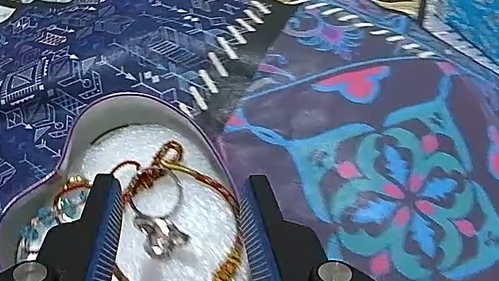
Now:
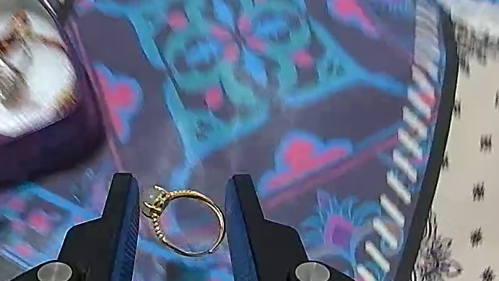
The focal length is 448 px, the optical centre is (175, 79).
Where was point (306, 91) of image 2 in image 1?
[466, 264]
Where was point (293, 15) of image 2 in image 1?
[459, 173]
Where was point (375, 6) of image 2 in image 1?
out of view
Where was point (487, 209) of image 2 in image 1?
out of view
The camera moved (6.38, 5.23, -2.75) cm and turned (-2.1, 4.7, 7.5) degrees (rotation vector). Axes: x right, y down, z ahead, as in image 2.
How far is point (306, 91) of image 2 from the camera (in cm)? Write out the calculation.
In image 1: (466, 264)
Lens distortion: too large to triangulate
Depth ≈ 19.1 cm
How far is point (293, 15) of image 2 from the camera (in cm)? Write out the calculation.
In image 1: (459, 173)
Lens distortion: too large to triangulate
Depth ≈ 21.4 cm
